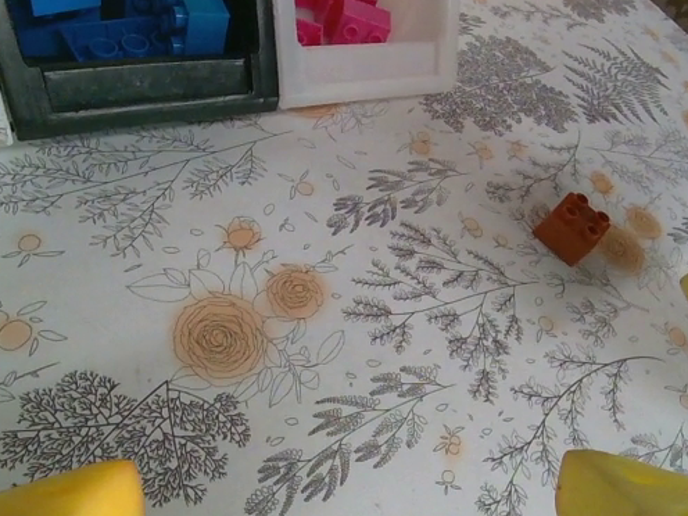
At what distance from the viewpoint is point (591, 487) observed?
3.16 inches

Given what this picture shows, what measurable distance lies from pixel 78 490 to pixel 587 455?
0.078m

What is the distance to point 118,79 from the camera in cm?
23.5

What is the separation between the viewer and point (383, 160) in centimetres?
32.2

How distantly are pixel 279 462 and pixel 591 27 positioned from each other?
500 millimetres

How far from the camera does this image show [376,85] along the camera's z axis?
0.306 metres

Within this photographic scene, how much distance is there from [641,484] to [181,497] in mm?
161

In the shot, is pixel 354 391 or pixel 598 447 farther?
pixel 598 447

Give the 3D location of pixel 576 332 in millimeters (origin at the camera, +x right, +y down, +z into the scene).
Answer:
(127, 41, 295)

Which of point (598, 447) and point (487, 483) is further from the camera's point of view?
point (598, 447)

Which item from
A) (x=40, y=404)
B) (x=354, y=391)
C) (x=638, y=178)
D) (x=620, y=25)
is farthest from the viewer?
(x=620, y=25)

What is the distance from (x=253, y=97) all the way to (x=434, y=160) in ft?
0.408

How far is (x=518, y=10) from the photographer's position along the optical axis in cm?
48.6

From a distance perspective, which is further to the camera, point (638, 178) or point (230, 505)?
point (638, 178)

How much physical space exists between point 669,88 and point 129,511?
56.5cm

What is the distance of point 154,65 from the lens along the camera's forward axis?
0.240m

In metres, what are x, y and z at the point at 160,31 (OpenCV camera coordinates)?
(-0.092, -0.114, 0.275)

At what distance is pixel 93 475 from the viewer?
8.2cm

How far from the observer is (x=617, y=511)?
0.240 ft

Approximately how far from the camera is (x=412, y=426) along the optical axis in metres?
0.233

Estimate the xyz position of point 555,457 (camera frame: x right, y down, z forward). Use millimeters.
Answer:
(99, 93, 247)

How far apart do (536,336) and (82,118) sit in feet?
0.791

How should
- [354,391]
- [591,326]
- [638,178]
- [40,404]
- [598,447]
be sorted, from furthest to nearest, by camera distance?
[638,178], [591,326], [598,447], [354,391], [40,404]
